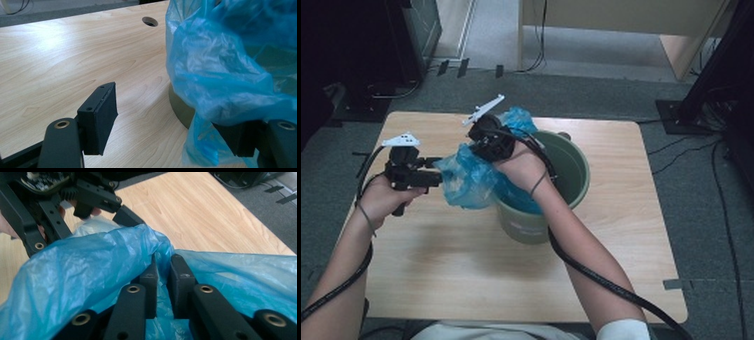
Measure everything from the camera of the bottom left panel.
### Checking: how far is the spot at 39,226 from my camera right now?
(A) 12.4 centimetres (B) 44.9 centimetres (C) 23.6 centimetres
(A) 12.4 centimetres

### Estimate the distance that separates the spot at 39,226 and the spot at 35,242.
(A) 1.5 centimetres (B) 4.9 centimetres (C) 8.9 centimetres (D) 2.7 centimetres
(D) 2.7 centimetres

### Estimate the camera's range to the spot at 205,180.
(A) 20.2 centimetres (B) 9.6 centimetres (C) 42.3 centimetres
(C) 42.3 centimetres

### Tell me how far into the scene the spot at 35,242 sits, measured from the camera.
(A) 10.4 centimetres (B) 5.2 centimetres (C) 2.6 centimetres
(A) 10.4 centimetres

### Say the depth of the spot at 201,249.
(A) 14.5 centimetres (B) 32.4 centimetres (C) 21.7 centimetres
(B) 32.4 centimetres

